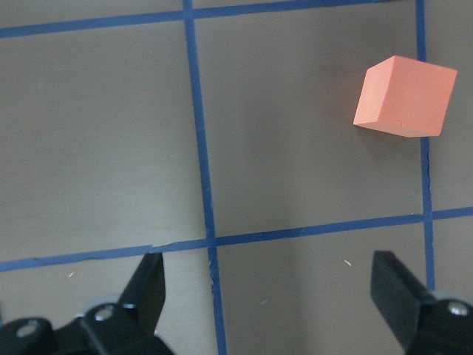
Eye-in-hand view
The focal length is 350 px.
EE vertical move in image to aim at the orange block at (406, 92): Up
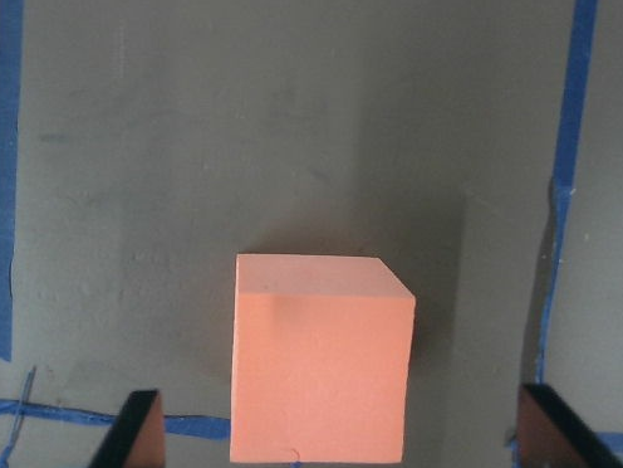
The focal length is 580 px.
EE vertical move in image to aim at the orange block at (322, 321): Up
